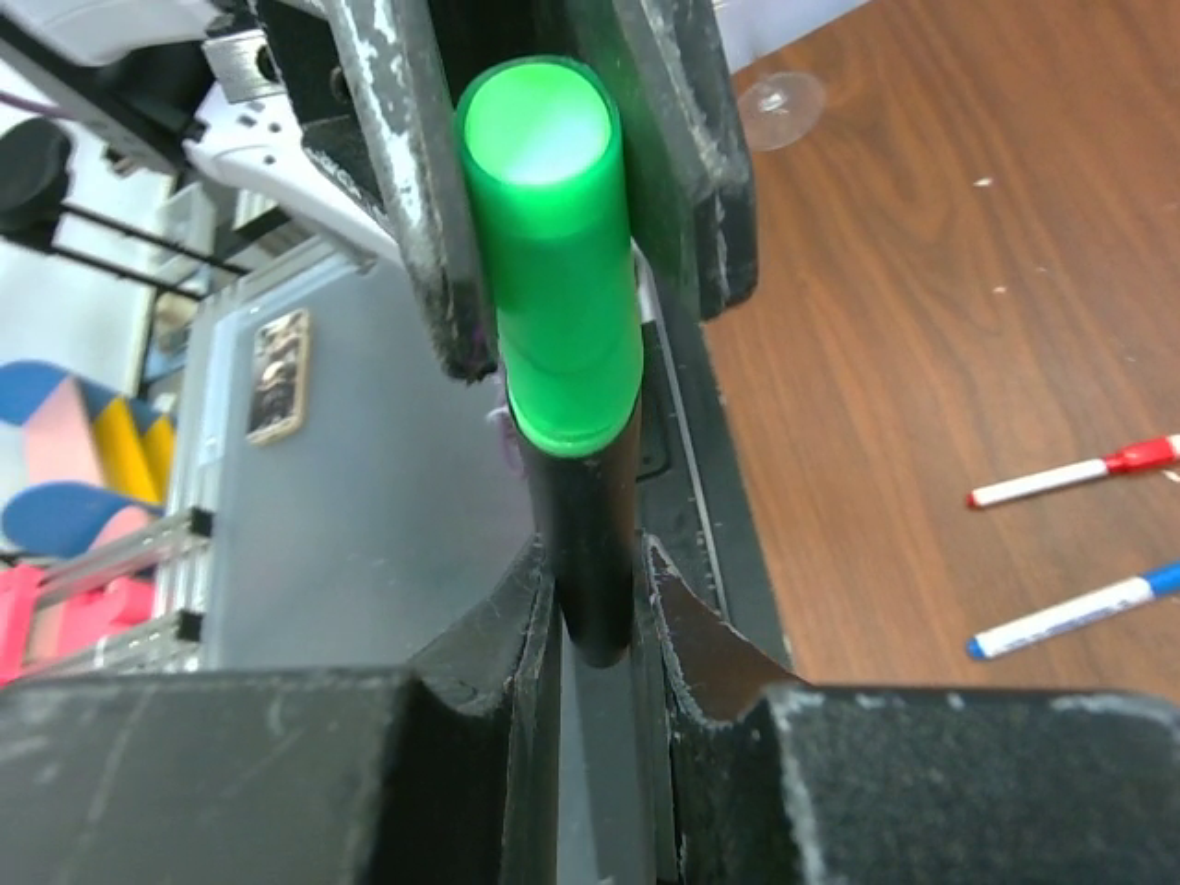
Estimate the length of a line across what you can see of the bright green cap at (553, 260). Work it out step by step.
True span ≈ 4.3 cm
Endpoints: (531, 60), (575, 456)
Span in the image = √((575 − 531)² + (456 − 60)²) = 398 px
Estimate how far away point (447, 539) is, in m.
0.598
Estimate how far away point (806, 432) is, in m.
0.494
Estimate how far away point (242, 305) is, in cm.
87.5
